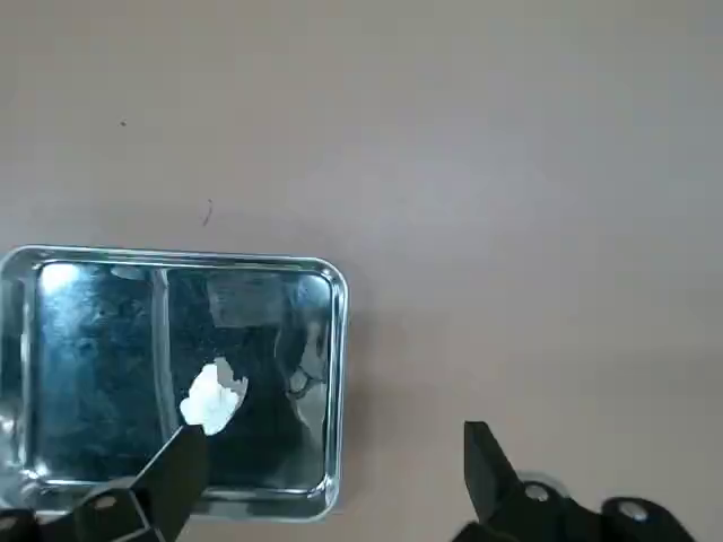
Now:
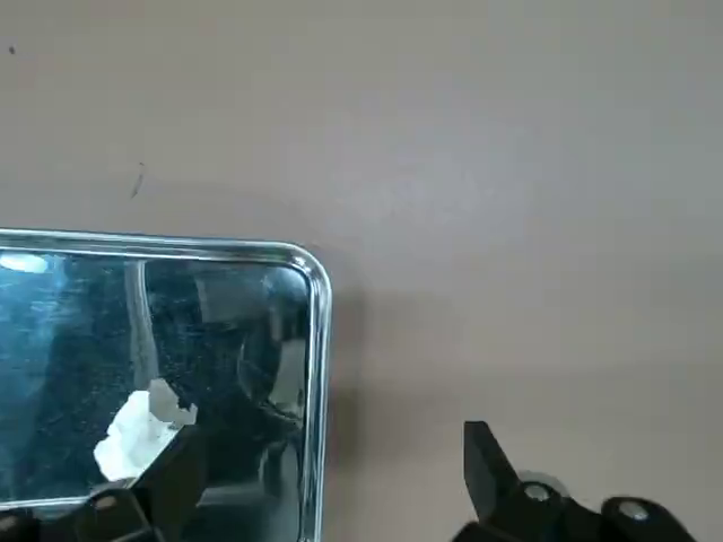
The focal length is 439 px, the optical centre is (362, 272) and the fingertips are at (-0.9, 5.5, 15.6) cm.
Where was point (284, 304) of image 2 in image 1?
[312, 304]
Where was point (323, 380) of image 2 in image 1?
[342, 368]
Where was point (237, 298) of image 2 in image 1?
[279, 299]
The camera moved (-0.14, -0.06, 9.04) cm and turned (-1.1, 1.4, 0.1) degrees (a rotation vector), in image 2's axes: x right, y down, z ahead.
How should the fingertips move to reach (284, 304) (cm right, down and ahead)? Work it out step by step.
In image 1: (312, 304)
Lens distortion: small, but the parallax is too slight for a reliable depth
Depth ≈ 24.7 cm
Right of the camera = (x − centre x) × depth / focal length = (284 − 362) × 24.7 / 439 = -4.4 cm
Down from the camera = (y − centre y) × depth / focal length = (304 − 272) × 24.7 / 439 = 1.8 cm
Offset = (right, down, depth) − fingertips = (-4.4, 1.8, 24.7) − (-0.9, 5.5, 15.6) = (-3.5, -3.7, 9.1) cm
Between the fingers? no
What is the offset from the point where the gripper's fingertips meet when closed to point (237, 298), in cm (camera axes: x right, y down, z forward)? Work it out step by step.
In image 1: (279, 299)
Lens distortion: small
Without the rotation = (279, 299) rotated by (1.1, -1.4, -0.1) degrees = (268, 291)
Disparity in x = 268 − 237 = 31 px
Pixels from centre = 268 − 362 = -94 px
Depth = (focal length × move right − pixels from centre × move ahead) / disparity = (439 × (-0.14) − (-94) × 9.04) / 31 = (-61.46 − (-849.76)) / 31 = 788.3 / 31 = 25.4 cm
Right of the camera = (x − centre x) × depth / focal length = (237 − 362) × 25.4 / 439 = -7.2 cm
Down from the camera = (y − centre y) × depth / focal length = (298 − 272) × 25.4 / 439 = 1.5 cm
Offset = (right, down, depth) − fingertips = (-7.2, 1.5, 25.4) − (-0.9, 5.5, 15.6) = (-6.3, -4.0, 9.8) cm
Between the fingers? no
